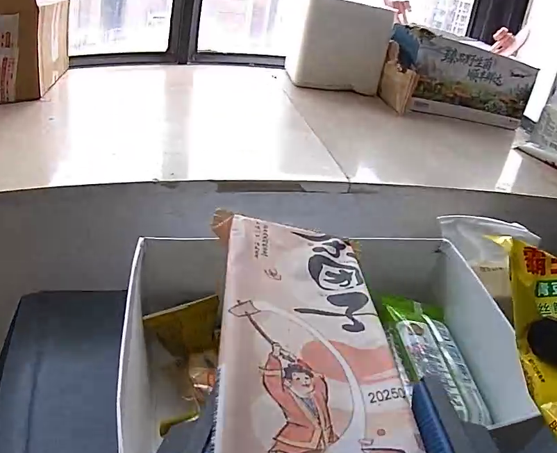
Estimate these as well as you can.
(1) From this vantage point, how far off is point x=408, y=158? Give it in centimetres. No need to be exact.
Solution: 54cm.
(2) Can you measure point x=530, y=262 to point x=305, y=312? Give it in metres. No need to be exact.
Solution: 0.13m.
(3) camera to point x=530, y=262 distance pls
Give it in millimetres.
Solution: 180mm.
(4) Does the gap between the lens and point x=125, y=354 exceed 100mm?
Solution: Yes.
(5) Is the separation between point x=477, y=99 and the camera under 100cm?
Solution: Yes.
